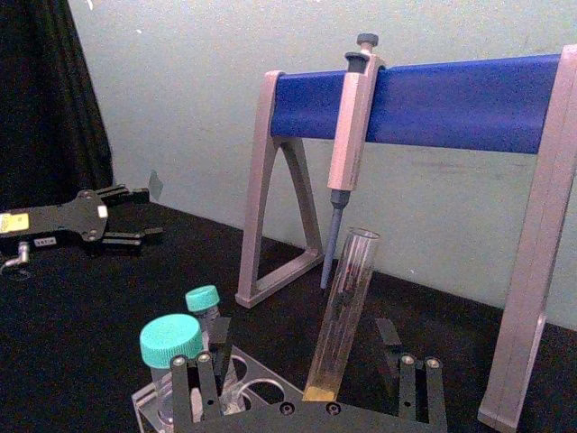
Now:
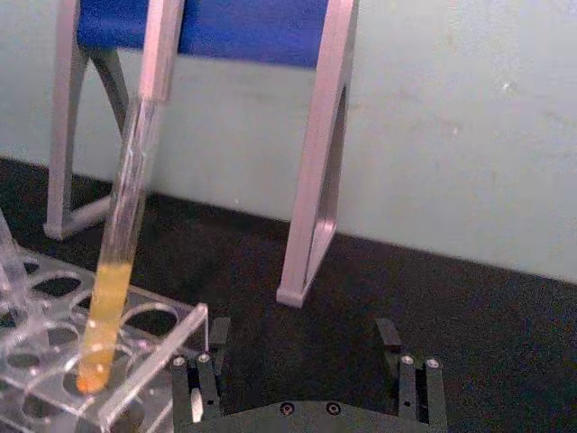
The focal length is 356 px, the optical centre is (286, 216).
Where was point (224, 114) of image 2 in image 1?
[402, 183]
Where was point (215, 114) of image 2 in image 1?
[392, 183]
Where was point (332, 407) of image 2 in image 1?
on the gripper
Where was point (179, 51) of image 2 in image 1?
[367, 140]
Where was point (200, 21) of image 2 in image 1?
[390, 108]
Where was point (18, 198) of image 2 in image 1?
[214, 261]
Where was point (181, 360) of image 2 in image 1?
on the gripper
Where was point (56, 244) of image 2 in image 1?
[246, 314]
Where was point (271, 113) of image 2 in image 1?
[458, 182]
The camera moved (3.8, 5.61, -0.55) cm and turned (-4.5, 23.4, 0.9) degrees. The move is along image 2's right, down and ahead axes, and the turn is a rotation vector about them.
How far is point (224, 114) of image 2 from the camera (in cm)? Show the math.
In image 1: (402, 183)
Lens distortion: small
Corrected for the turn = (402, 183) rotated by (4.5, -23.4, -0.9) degrees = (252, 156)
Parallax in y = 156 − 114 = 42 px
Pixels from centre = 156 − 216 = -60 px
Depth = (focal length × move down − pixels from centre × move ahead) ÷ parallax = (356 × 5.61 − (-60) × (-0.55)) ÷ 42 = (1997.16 − 33) ÷ 42 = 1964.16 ÷ 42 = 46.8 cm
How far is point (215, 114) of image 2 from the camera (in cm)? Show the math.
In image 1: (392, 183)
Lens distortion: small
Corrected for the turn = (392, 183) rotated by (4.5, -23.4, -0.9) degrees = (243, 155)
Parallax in y = 155 − 114 = 41 px
Pixels from centre = 155 − 216 = -61 px
Depth = (focal length × move down − pixels from centre × move ahead) ÷ parallax = (356 × 5.61 − (-61) × (-0.55)) ÷ 41 = (1997.16 − 33.55) ÷ 41 = 1963.61 ÷ 41 = 47.9 cm
